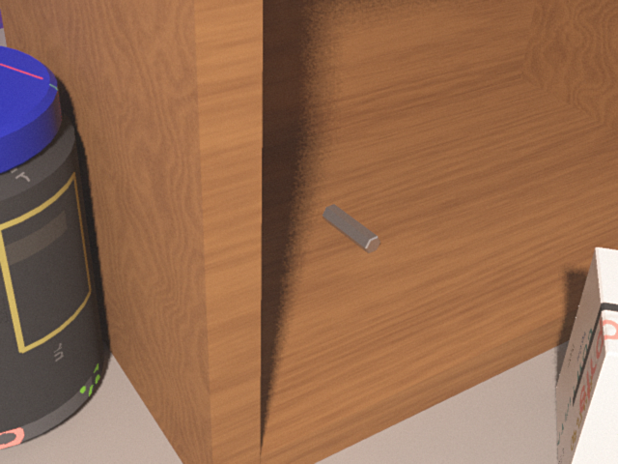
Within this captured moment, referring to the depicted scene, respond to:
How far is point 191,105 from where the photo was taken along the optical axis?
0.694 feet

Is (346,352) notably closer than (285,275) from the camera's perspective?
Yes

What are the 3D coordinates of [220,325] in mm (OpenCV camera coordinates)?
(-25, 27, 251)

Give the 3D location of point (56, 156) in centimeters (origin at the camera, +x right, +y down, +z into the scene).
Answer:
(-8.0, -2.4, 27.7)

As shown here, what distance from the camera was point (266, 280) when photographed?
0.37 meters

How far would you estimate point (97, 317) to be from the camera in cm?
33.1

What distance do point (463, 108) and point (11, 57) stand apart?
29.1 cm

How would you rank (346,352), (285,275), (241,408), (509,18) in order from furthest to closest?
(509,18) > (285,275) > (346,352) > (241,408)

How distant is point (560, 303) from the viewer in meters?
0.37

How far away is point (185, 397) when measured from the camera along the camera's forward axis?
0.940 ft

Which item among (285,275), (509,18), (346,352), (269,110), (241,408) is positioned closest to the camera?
(241,408)

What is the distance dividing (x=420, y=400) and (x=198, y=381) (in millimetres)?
102

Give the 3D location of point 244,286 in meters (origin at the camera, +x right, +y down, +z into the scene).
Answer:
(-0.018, 0.016, 0.248)

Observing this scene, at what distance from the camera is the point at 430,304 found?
36.4cm

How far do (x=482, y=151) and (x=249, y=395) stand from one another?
247mm

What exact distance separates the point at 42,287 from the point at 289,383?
0.316 ft

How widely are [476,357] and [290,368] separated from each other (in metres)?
0.07

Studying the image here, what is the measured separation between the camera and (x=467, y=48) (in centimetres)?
51.1

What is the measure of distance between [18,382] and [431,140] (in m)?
0.27

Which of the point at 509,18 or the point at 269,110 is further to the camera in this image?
the point at 509,18

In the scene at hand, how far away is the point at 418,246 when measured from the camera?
0.40 metres

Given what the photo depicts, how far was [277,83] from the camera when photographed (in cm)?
44.7
